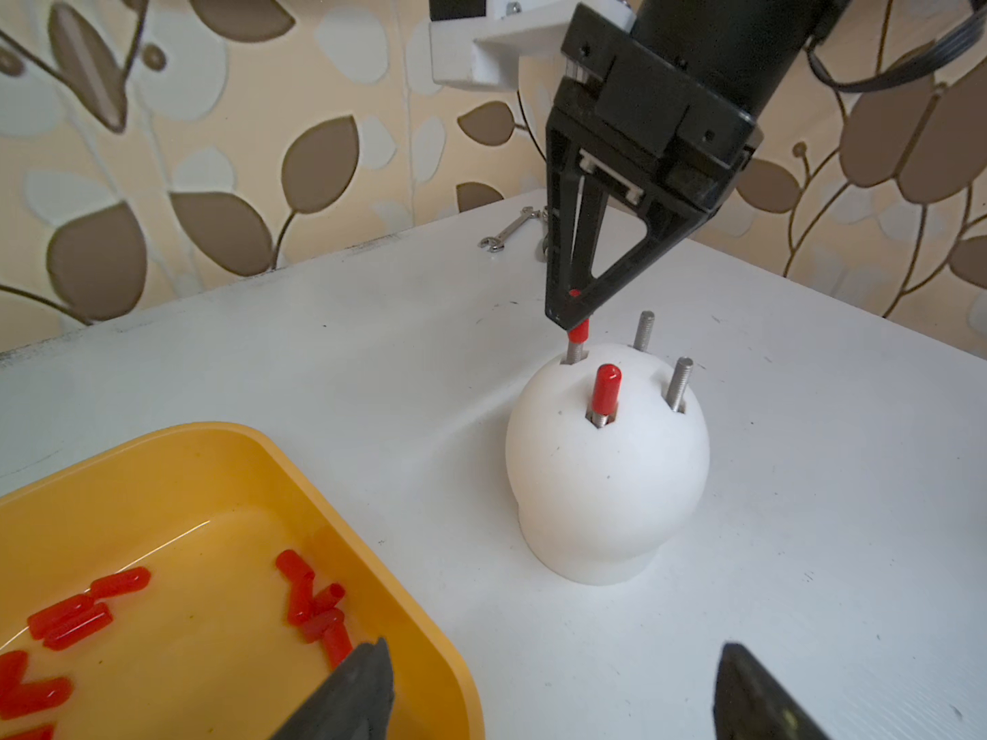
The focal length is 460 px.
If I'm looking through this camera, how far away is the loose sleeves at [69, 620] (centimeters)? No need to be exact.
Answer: 23
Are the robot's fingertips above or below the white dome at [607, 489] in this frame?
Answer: below
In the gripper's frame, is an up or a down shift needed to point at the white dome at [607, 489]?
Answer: down
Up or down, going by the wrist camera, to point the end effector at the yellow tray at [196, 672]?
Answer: down
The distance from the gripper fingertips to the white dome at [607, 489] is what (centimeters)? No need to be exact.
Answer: 13
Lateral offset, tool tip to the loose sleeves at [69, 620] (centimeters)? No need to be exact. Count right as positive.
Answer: -24
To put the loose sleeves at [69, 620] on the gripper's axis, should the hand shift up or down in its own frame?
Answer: down
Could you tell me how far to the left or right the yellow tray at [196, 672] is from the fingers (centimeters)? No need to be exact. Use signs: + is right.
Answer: -17
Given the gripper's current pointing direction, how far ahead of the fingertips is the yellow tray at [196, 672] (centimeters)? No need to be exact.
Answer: 8
